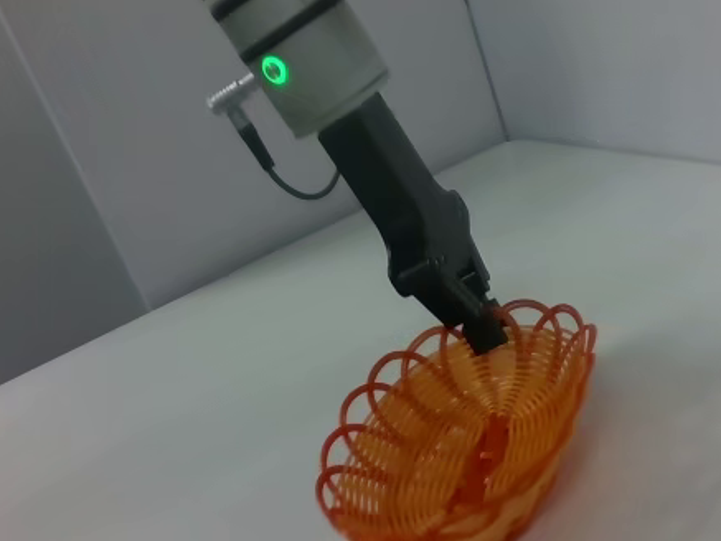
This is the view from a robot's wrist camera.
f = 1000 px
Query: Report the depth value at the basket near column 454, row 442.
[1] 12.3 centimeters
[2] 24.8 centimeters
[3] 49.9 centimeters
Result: 3
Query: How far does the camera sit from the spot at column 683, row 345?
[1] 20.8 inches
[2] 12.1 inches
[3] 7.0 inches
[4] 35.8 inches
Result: 1
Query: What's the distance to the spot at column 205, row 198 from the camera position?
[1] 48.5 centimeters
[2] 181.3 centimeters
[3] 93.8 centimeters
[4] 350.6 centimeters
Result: 3
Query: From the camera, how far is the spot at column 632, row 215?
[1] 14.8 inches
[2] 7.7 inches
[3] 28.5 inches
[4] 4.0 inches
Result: 3
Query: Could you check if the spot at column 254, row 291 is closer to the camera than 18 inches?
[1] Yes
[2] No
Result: 2
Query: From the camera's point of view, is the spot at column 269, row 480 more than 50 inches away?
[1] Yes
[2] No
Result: 2
